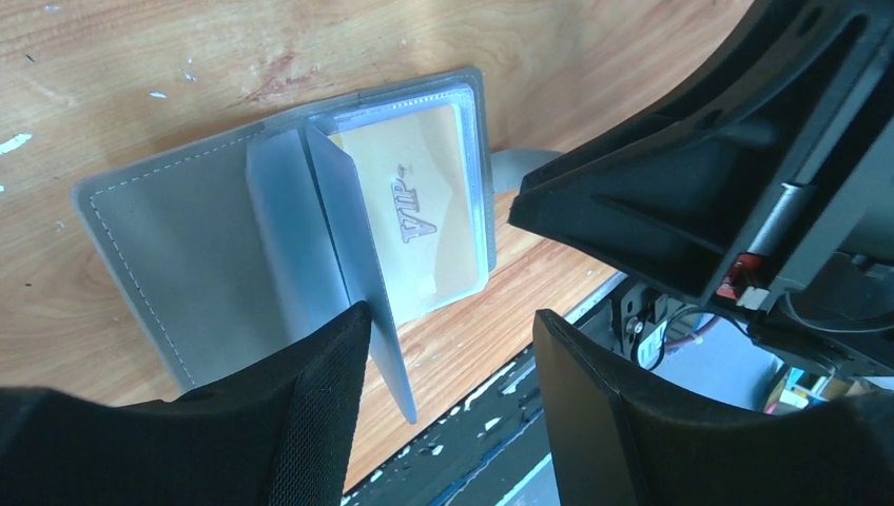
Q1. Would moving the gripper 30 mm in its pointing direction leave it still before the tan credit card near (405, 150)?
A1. Yes.

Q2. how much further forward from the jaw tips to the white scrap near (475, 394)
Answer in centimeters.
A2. Roughly 3.7 cm.

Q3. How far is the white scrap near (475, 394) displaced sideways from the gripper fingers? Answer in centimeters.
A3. Right by 1.3 cm.

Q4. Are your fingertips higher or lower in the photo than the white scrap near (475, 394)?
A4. Higher.

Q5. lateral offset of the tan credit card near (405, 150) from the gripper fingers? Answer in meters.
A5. Left by 0.020 m.

